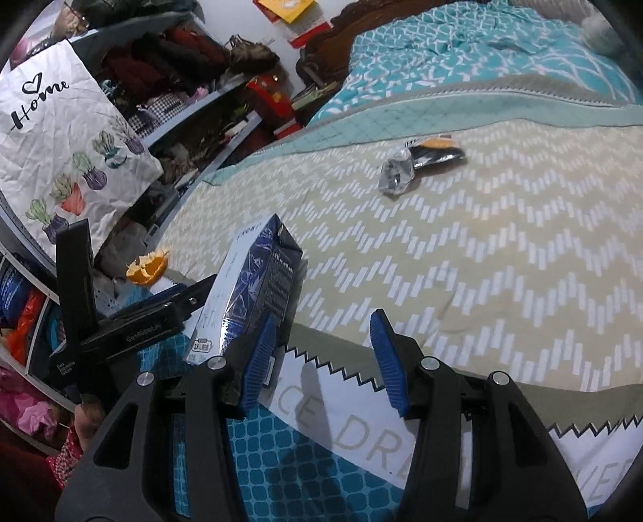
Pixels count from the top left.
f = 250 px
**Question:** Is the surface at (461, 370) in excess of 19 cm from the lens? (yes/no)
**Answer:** No.

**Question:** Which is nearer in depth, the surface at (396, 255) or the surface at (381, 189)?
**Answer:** surface at (396, 255)

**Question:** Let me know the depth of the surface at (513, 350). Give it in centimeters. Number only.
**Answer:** 8.6

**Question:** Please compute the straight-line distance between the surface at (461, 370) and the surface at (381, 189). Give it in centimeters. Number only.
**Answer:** 17.2

